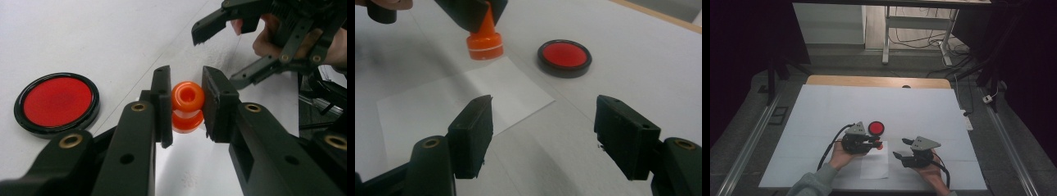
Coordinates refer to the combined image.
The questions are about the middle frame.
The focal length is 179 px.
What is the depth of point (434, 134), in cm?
15.6
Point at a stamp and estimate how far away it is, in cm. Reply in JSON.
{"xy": [485, 38], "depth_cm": 12.0}
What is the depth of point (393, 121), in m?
0.164
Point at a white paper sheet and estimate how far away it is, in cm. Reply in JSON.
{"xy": [457, 101], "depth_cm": 18.2}
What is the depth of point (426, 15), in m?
0.314
